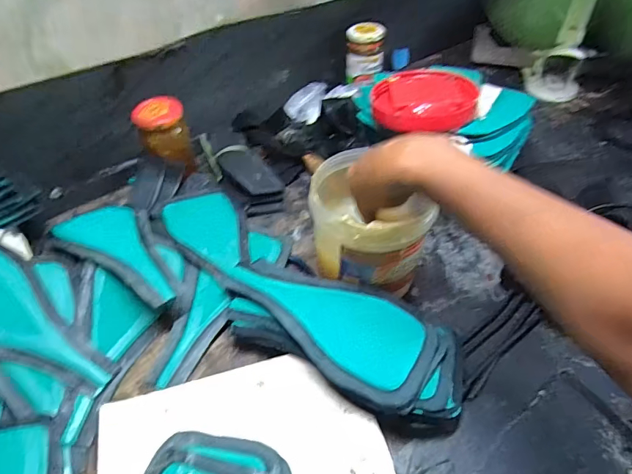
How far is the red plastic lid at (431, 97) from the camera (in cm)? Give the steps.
Opposite edges: (370, 100), (479, 98)
Actual size ≈ 12.6 cm
Apparent size = √((479 − 370)² + (100 − 98)²) = 109 px
Focal length ≈ 430 px
Distance from the camera = focal length × actual size ÷ apparent size = 430 × 12.6 ÷ 109 = 49.7 cm
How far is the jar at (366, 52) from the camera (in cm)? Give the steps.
Opposite edges: (365, 21), (365, 80)
Actual size ≈ 10.1 cm
Apparent size = 80 − 21 = 59 px
Distance from the camera = focal length × actual size ÷ apparent size = 430 × 10.1 ÷ 59 = 73.6 cm
